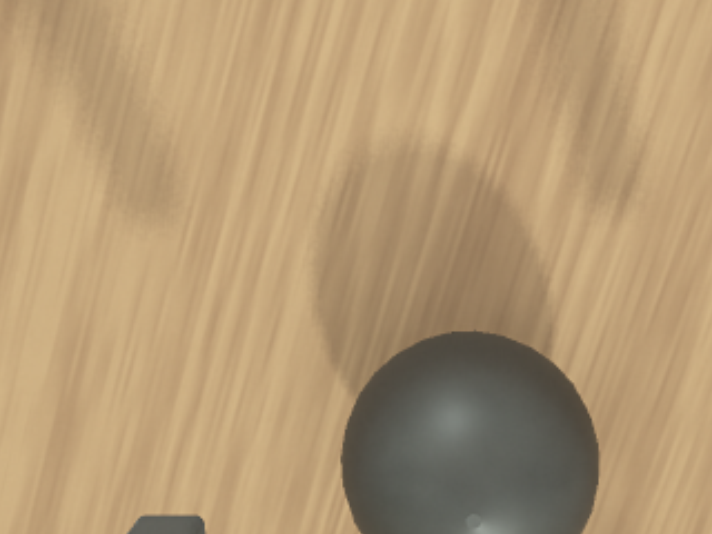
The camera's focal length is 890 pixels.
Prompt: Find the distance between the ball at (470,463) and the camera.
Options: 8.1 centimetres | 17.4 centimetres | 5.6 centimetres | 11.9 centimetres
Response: 11.9 centimetres

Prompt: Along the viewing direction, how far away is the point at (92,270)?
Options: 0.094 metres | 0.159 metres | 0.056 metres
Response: 0.159 metres

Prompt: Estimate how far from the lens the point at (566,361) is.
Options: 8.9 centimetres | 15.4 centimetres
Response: 15.4 centimetres

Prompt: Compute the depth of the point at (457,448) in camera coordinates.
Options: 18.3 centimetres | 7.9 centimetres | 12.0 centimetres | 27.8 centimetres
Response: 12.0 centimetres

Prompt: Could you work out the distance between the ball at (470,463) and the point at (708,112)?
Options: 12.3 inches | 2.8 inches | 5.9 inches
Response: 2.8 inches

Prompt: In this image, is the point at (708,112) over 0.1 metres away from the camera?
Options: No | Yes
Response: Yes

